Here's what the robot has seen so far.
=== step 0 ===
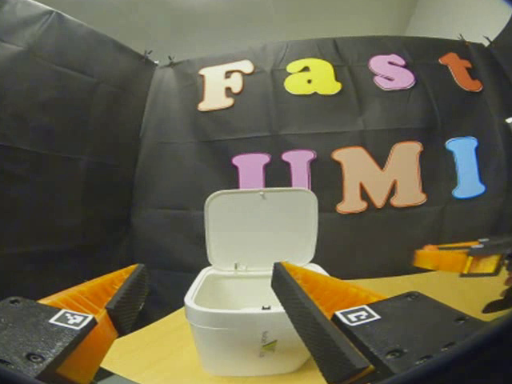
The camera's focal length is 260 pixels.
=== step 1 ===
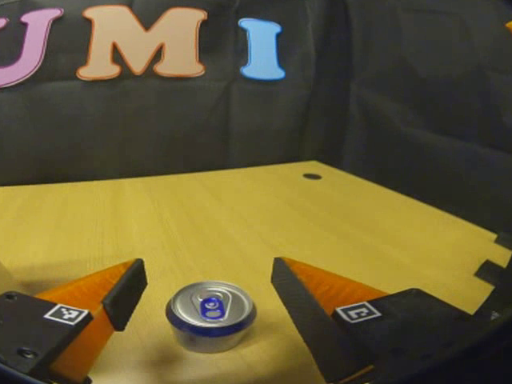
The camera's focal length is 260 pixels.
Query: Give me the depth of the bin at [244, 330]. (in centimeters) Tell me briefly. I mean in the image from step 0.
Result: About 26.4 centimeters.
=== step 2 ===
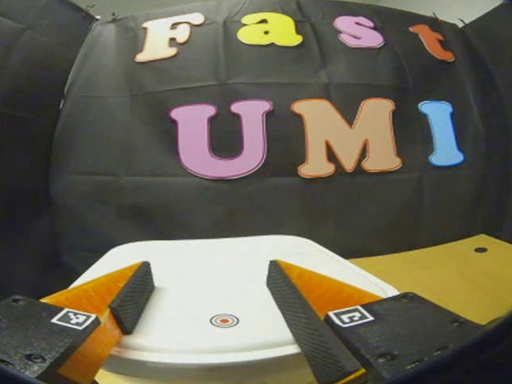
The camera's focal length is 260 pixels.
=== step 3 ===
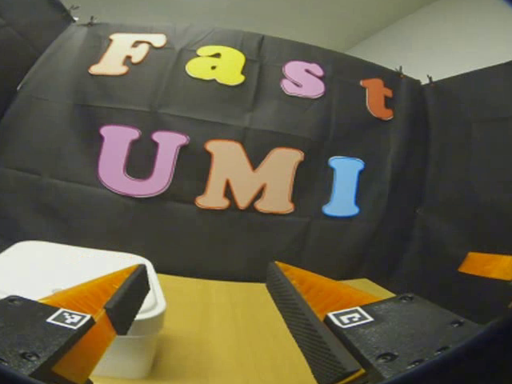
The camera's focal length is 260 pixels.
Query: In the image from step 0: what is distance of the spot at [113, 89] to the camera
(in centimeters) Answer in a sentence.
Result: The camera is 94.1 centimeters from the spot at [113, 89].
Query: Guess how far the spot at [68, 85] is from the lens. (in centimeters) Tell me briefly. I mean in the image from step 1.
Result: About 46.2 centimeters from the camera.
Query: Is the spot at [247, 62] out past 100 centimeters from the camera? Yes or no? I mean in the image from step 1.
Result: No.
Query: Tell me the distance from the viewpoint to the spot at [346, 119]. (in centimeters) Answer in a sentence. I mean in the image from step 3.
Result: It's 91.5 centimeters away.
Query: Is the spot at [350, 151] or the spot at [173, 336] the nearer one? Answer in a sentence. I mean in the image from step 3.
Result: The spot at [173, 336] sits closer.
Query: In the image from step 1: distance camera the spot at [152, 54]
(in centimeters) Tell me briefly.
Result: 54.7 centimeters from the camera.
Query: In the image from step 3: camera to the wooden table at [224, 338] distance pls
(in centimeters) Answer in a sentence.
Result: The camera is 53.9 centimeters from the wooden table at [224, 338].
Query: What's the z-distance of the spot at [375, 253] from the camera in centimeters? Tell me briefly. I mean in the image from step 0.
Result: Roughly 85.6 centimeters from the viewpoint.
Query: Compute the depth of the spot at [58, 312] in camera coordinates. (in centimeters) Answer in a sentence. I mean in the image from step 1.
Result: That's 5.9 centimeters.
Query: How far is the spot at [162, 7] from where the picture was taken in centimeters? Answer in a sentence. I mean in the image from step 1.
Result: The camera is 49.8 centimeters from the spot at [162, 7].
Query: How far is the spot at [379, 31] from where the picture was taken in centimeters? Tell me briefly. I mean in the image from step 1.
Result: Maybe 63.8 centimeters.
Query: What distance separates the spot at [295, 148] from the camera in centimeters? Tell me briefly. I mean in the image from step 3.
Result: Around 91.5 centimeters.
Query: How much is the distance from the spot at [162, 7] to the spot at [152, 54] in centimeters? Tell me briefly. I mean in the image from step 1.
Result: Just about 18.2 centimeters.
